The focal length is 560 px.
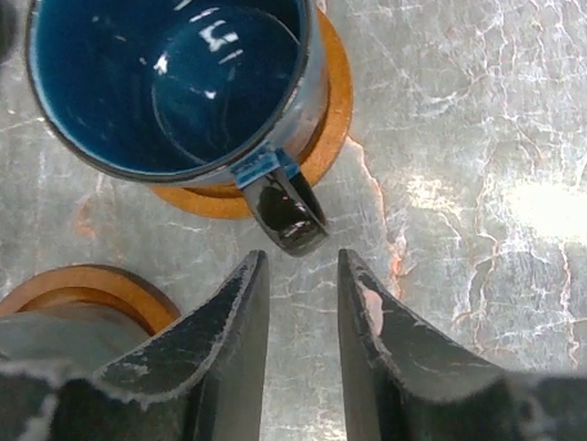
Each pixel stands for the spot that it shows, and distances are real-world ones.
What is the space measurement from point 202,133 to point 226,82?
0.02 metres

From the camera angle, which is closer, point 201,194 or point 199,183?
point 199,183

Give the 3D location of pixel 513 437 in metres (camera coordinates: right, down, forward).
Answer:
(0.013, 0.013, 0.033)

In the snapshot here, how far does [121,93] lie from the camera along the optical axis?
207 millimetres

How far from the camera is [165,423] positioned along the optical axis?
0.04 meters

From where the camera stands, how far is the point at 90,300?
25.5cm

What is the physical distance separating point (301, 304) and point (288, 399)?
4.3cm

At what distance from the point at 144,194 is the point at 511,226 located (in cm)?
16.7

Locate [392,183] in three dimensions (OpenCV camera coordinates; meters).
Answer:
(0.044, -0.017, 0.245)

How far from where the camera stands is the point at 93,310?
23.7 cm

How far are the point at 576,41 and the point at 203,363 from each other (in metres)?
0.23

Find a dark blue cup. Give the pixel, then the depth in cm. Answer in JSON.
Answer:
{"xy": [172, 31], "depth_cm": 21.7}

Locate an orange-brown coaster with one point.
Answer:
(334, 102)

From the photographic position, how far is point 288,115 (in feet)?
0.53

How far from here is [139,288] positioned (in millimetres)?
252

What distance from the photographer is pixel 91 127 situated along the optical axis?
7.13 inches

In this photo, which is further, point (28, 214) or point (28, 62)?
point (28, 214)

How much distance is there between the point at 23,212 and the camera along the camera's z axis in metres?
0.27

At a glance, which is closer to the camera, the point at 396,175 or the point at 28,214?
the point at 396,175
